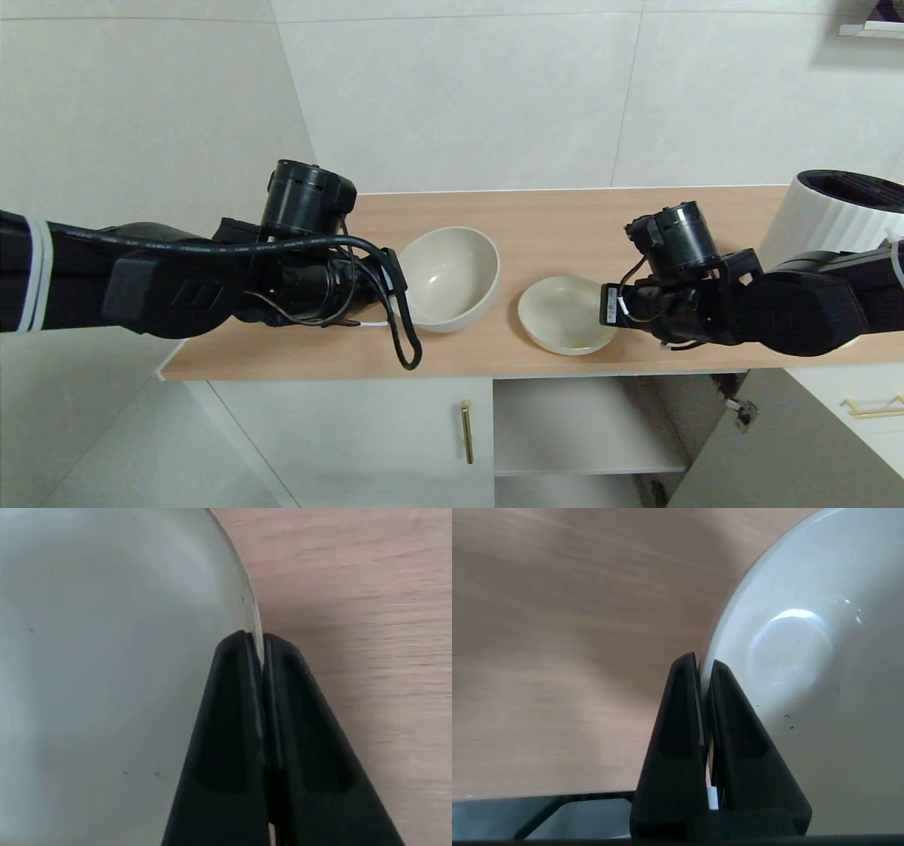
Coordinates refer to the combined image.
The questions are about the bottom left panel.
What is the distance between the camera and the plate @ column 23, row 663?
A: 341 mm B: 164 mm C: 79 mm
B
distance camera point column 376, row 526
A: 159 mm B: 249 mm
A
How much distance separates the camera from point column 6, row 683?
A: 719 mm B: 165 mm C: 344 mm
B
